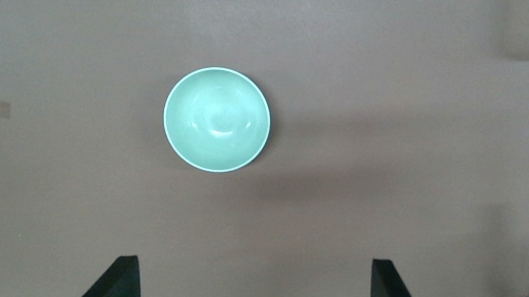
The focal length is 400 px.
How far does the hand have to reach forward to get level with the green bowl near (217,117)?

I'd say 38.5 cm.

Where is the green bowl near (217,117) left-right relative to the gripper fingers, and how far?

My estimate is 7.8 cm to the left.

